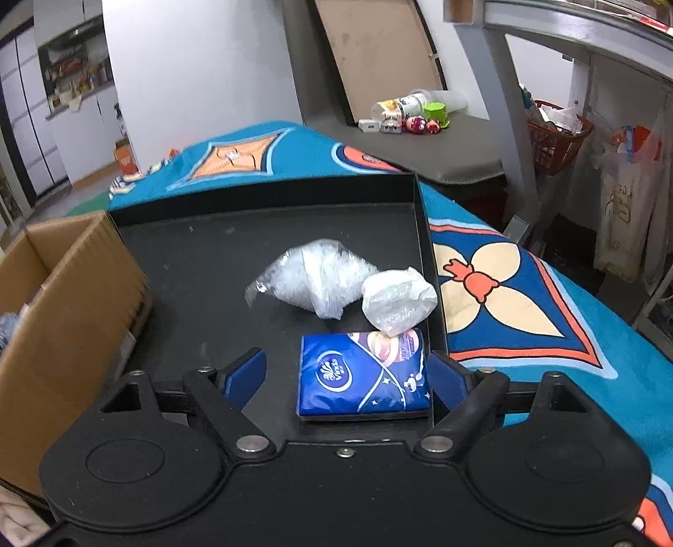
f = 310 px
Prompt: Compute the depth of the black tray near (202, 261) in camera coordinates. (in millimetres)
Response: 277 mm.

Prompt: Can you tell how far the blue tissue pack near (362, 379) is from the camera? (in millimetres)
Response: 160 mm.

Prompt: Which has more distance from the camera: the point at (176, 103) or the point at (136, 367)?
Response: The point at (176, 103).

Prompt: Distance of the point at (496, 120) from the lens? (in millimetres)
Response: 342 mm.

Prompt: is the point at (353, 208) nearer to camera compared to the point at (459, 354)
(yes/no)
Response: No.

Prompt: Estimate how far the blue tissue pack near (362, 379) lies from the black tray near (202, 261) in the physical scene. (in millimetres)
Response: 199 mm.

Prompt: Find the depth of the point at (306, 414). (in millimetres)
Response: 154 mm.

